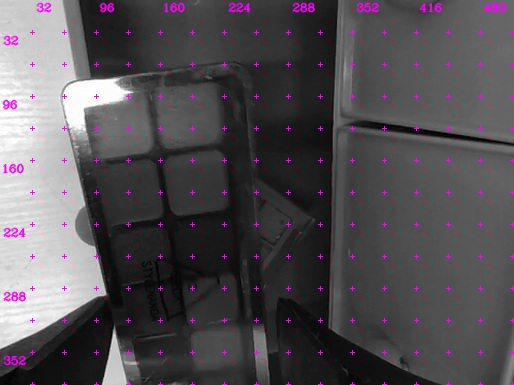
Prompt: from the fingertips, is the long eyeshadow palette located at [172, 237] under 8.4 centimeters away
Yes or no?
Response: yes

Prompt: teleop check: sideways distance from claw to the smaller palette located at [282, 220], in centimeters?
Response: right 4.5

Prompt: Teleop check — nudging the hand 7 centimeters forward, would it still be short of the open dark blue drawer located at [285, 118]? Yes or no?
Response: yes

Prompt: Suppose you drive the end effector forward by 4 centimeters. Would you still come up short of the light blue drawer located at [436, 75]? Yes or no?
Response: no

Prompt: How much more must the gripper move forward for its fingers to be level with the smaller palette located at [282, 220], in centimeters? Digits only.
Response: 8.1

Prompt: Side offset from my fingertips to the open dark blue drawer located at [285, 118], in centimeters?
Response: right 4.5

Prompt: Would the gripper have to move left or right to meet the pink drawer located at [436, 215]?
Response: right

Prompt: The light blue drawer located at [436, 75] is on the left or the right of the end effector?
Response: right

